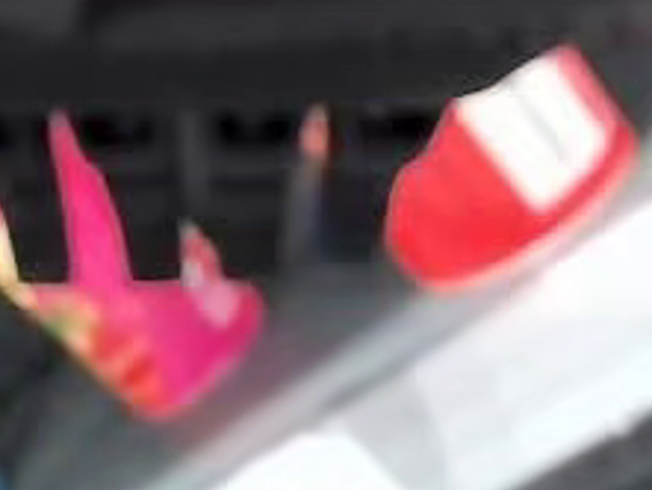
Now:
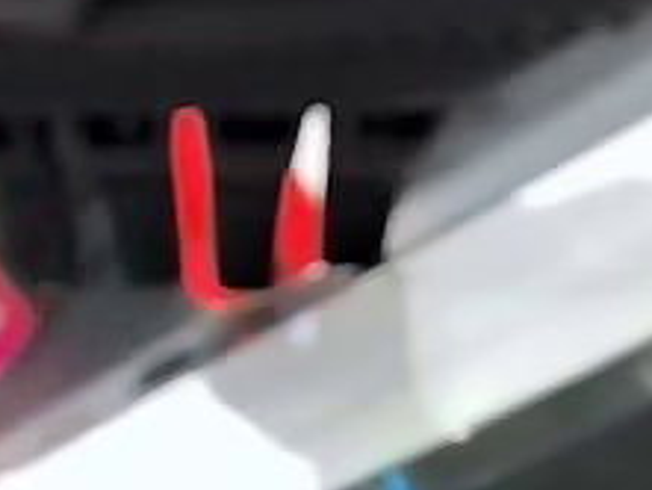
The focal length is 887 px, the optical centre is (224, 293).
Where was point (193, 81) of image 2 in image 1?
on the gripper
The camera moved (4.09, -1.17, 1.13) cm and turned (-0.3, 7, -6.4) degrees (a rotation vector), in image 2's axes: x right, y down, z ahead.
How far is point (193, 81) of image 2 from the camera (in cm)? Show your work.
In image 1: it moves with the camera, so can't triangulate
Depth by eye: about 6.5 cm
